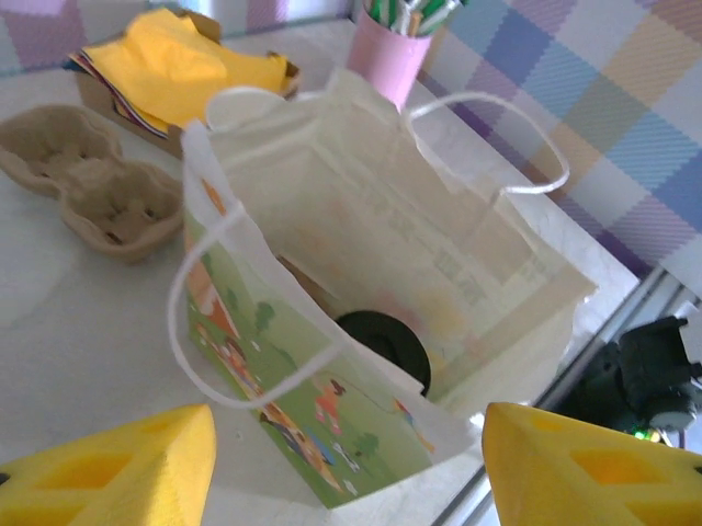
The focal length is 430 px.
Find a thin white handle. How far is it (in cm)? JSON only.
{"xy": [466, 98], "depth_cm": 80.1}
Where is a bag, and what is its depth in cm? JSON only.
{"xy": [323, 183], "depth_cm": 34.7}
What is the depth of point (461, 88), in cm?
80.2
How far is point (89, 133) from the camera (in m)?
0.468
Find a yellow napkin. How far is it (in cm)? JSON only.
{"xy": [165, 66], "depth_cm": 55.2}
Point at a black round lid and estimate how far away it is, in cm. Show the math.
Location: (374, 329)
Edges: (354, 311), (430, 373)
Size in the image = sqrt((430 - 354)**2 + (373 - 311)**2) = 98 px
Real size ~ 7.3 cm
Depth = focal length * real size / size in the image = 430 * 7.3 / 98 = 32.0 cm
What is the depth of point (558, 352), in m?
0.200
